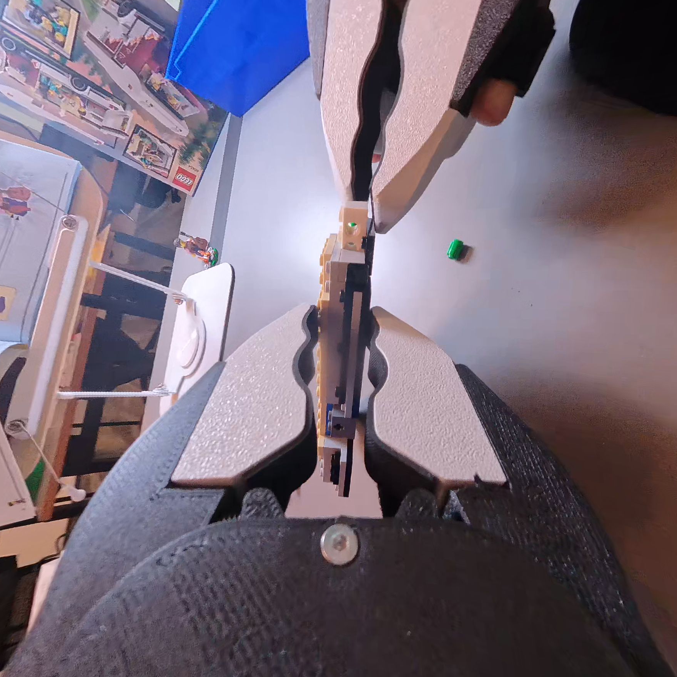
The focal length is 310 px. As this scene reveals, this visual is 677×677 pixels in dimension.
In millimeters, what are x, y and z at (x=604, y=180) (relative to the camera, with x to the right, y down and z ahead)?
(133, -79, 151)

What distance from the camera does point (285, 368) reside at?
0.306 ft

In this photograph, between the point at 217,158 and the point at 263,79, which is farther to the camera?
the point at 217,158

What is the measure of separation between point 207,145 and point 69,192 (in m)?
0.297

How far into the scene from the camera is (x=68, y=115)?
0.428 metres

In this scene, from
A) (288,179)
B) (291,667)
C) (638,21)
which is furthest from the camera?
(288,179)

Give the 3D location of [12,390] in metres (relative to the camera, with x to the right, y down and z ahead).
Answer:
(-0.287, 0.044, 0.278)

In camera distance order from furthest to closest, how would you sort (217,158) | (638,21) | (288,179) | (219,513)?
(217,158)
(288,179)
(638,21)
(219,513)

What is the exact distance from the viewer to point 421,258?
215mm

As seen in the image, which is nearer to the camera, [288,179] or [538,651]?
[538,651]

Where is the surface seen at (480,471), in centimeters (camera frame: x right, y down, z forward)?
(3.0, 2.8, 6.5)

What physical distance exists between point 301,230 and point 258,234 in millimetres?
86

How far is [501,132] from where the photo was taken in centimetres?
19.1

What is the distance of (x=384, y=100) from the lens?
147 millimetres

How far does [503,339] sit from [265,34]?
0.422 m

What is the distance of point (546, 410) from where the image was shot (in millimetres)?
152

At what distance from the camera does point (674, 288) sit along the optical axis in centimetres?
12.8

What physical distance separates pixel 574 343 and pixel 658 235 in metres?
0.057

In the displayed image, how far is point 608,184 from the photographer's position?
0.149 meters

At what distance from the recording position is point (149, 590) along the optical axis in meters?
0.046

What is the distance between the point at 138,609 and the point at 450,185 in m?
0.242

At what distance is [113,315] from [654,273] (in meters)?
1.870

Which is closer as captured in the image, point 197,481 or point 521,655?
point 521,655
